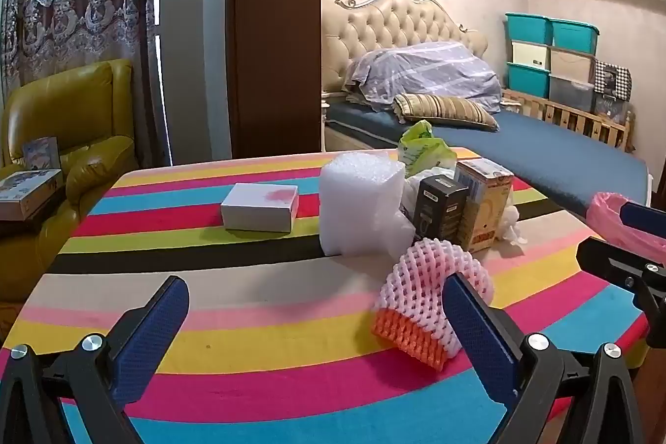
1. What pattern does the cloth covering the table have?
It has wide stripes in many colours.
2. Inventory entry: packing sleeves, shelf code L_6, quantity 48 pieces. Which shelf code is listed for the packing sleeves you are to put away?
L_6
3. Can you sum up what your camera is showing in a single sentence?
I see a table with a colourful cloth holding boxes and packing materials, in a room with a bed, an armchair and stacked storage bins.
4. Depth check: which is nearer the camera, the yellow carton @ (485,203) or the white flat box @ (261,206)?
the yellow carton
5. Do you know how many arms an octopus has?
An octopus has eight arms.
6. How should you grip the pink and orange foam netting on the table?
Pinch it gently, since it looks soft and will squash easily.
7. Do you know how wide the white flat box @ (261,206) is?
about 0.096 meters
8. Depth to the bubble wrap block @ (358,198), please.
about 0.274 meters
